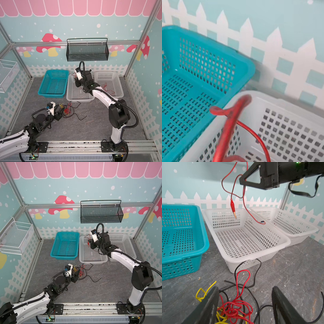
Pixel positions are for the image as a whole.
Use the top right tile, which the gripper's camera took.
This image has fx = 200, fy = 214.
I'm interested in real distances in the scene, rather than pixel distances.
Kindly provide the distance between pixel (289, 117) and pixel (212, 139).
about 5.0 in
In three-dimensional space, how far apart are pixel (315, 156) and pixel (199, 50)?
about 11.6 in
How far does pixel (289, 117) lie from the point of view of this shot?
about 13.0 in
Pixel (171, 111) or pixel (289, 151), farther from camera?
pixel (171, 111)
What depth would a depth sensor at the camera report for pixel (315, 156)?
about 13.0 in
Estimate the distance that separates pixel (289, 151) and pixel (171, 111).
about 9.9 in
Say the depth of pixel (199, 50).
about 17.6 in
